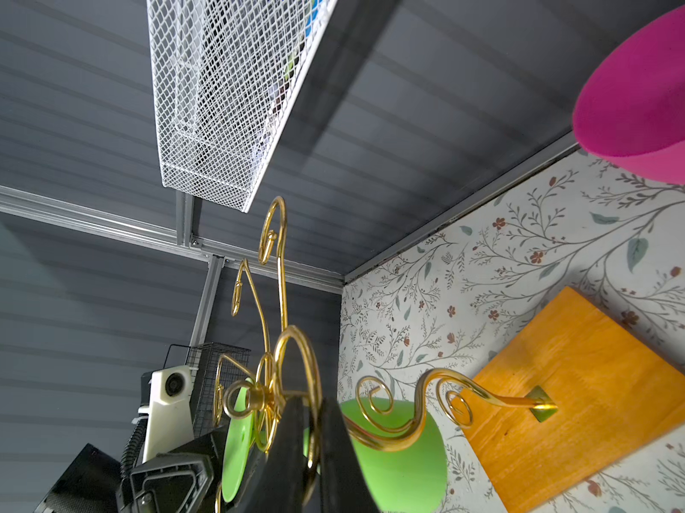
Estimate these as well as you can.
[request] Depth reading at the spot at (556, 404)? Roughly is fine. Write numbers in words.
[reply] thirty-two centimetres
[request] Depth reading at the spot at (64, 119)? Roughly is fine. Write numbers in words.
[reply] forty centimetres
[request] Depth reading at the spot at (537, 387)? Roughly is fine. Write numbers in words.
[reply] thirty-four centimetres
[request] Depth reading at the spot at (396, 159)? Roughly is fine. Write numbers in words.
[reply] forty-seven centimetres
